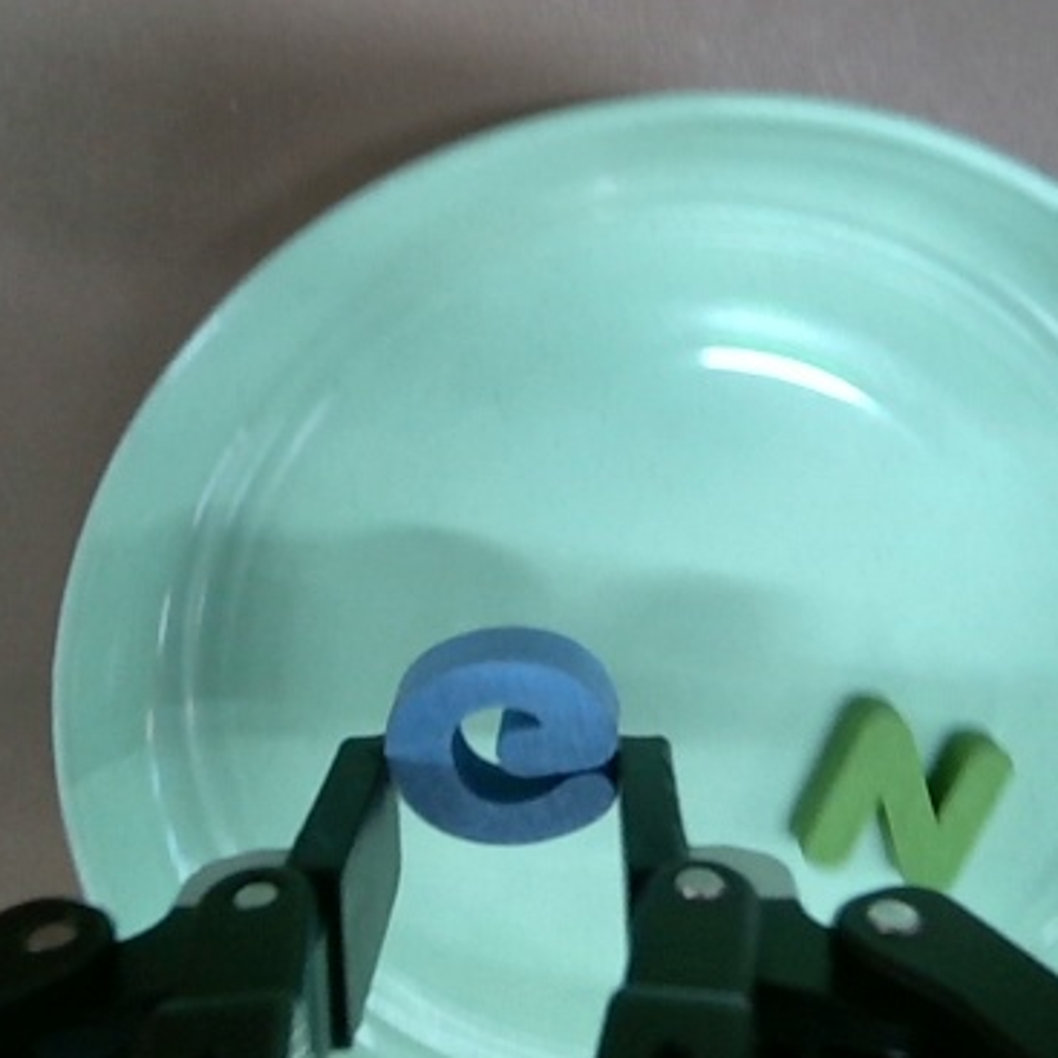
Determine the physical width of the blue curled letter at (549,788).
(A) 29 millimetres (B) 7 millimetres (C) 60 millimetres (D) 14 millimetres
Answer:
(A)
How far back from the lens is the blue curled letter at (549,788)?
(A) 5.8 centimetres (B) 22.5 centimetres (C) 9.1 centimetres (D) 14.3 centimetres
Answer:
(D)
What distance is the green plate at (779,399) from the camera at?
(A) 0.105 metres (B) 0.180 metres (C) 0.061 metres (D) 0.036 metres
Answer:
(B)
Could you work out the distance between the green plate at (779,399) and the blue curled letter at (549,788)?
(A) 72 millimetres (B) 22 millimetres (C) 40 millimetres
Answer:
(A)
